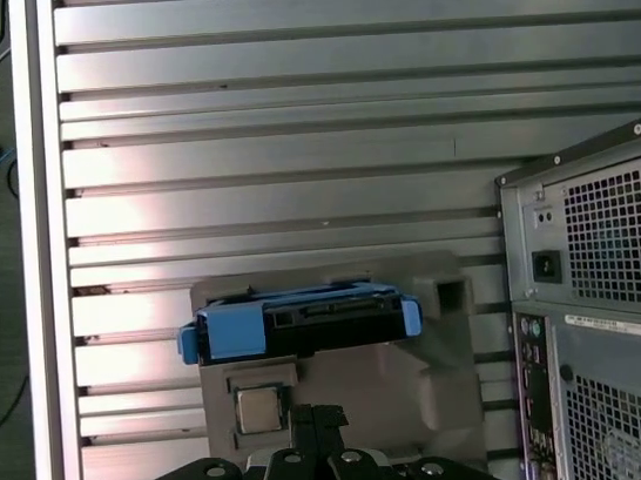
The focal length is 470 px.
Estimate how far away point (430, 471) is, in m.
0.108
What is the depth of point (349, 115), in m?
0.386
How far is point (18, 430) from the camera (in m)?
1.176
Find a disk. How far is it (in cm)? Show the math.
Location: (298, 325)
Opposite edges: (179, 336), (420, 307)
Apparent size = sqrt((420 - 179)**2 + (336 - 307)**2) = 243 px
Physical size ~ 11.0 cm
Distance = focal length * physical size / apparent size = 470 * 11.0 / 243 = 21.3 cm
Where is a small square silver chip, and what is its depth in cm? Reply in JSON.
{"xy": [254, 408], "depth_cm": 35.2}
